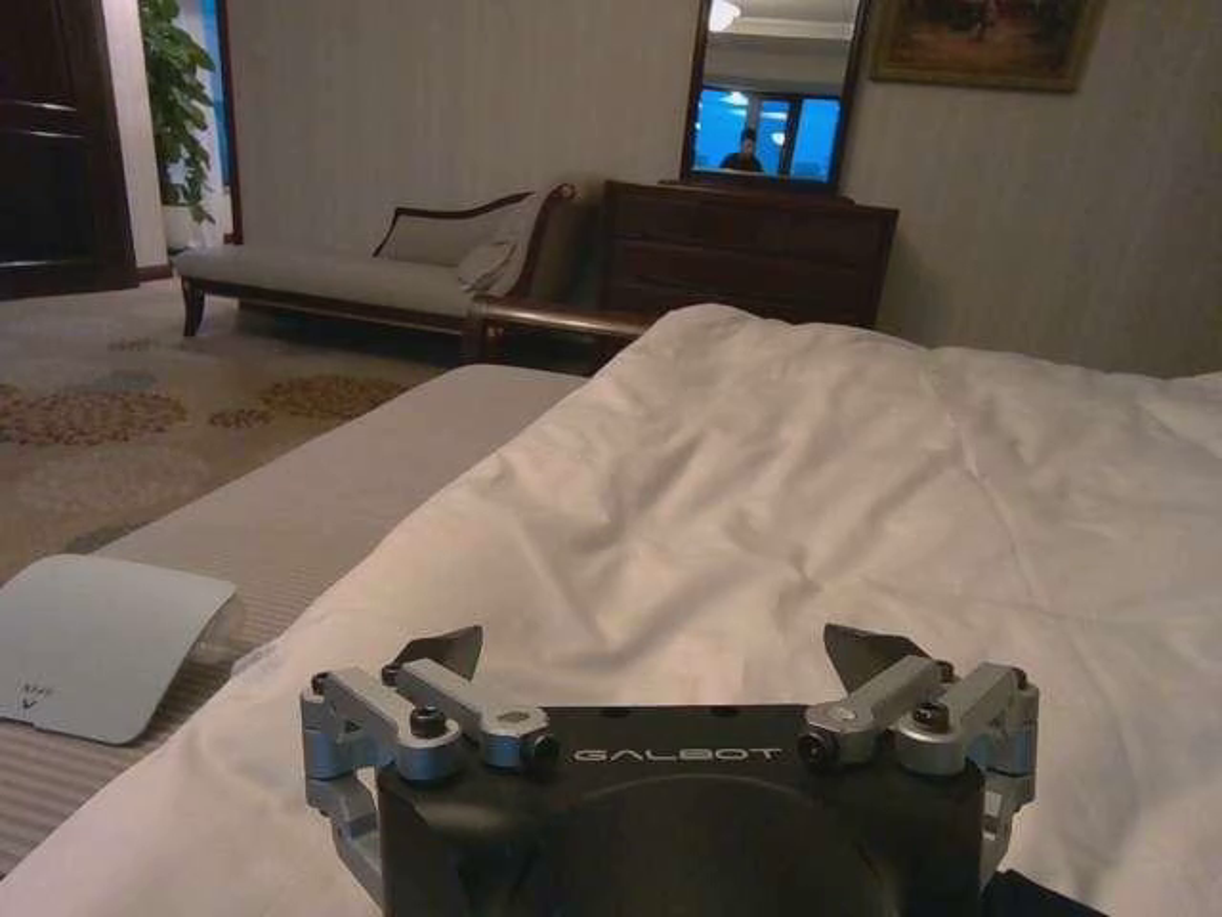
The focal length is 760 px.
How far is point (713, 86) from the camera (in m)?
3.21
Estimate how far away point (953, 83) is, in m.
3.04
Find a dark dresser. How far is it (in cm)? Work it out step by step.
Position in the image: (778, 256)
Endpoints: (603, 247), (886, 262)
Span in pixels = √((886 - 603)² + (262 - 247)²) = 283 px
Physical span ≈ 110.7 cm
Depth = focal length × physical span / span in pixels = 760 × 110.7 / 283 = 297.3 cm
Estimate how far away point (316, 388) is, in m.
2.82
